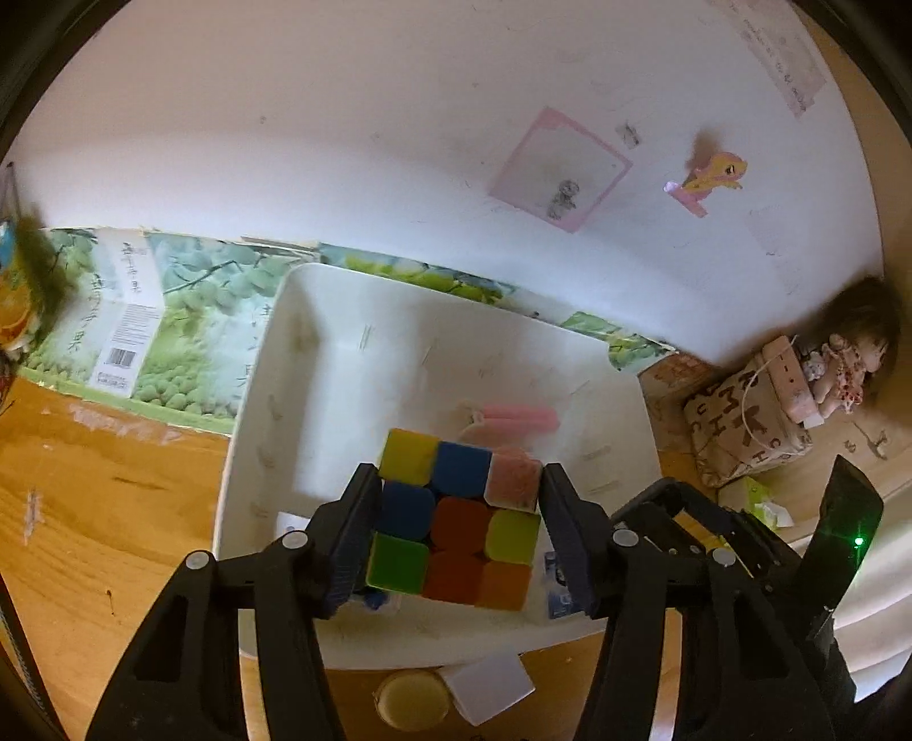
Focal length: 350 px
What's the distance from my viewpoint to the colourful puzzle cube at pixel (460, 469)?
10.8 cm
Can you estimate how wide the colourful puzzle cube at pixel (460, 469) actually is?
1.7 cm
